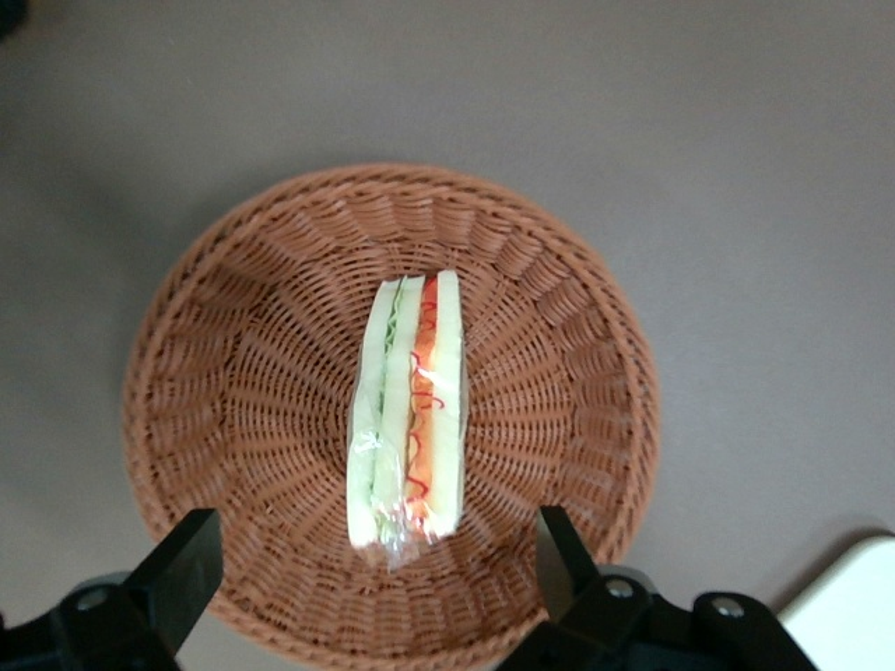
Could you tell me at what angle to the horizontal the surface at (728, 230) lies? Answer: 0°
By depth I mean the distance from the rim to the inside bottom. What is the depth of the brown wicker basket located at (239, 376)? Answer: 4.5 centimetres
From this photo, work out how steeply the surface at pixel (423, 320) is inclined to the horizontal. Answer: 50°
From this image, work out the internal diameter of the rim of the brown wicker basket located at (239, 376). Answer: 27.5 centimetres
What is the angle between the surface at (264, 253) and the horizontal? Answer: 61°
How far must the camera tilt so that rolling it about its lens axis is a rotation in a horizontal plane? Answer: 7°
